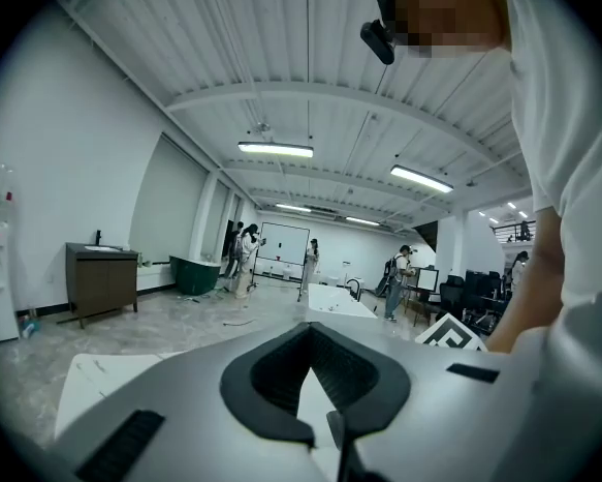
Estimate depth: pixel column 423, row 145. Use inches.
68.9 in

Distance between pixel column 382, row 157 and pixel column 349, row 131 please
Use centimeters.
81.9 cm

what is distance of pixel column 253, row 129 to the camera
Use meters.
2.293 m

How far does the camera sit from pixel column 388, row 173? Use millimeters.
2762 mm

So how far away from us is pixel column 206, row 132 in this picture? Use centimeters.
238.7 cm

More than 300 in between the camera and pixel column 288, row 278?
no

